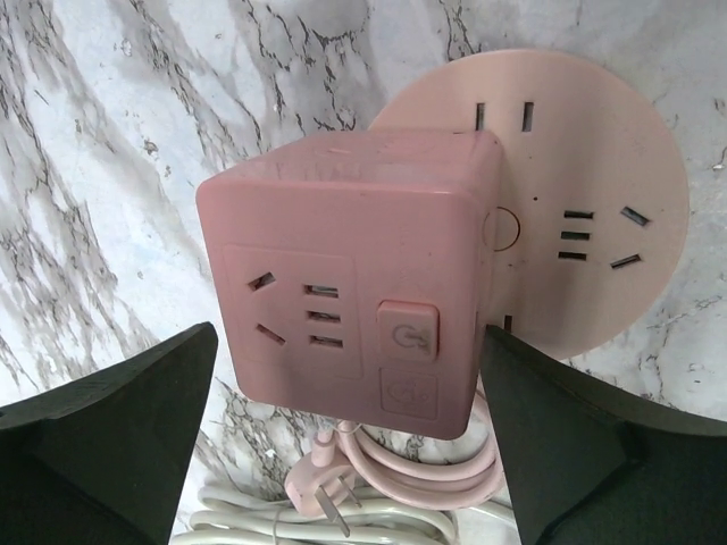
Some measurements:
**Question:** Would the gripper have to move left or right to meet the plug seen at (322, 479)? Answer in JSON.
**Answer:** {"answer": "left"}

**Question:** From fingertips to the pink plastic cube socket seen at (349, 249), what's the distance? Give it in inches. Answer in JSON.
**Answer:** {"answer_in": 2.5}

